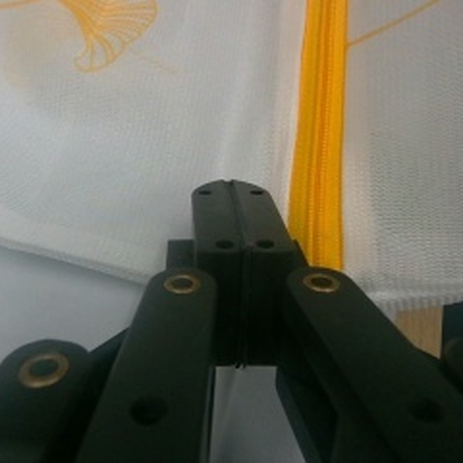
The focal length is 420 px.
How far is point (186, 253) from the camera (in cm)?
9.0
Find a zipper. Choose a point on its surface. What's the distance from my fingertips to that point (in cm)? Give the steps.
Where the fingertips would meet: pixel (238, 239), depth ≈ 11.2 cm
Zipper: pixel (321, 116), depth ≈ 10.9 cm
Forward = object depth − fingertip depth = 10.9 − 11.2 = -0.3 cm
Right of the fingertips ≈ 2.1 cm
Down from the fingertips ≈ -3.2 cm
Distance = √(forward² + right² + down²) = √((-0.3)² + 2.1² + (-3.2)²) = 3.8 cm
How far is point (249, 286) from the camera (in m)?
0.08
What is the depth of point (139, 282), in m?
0.10
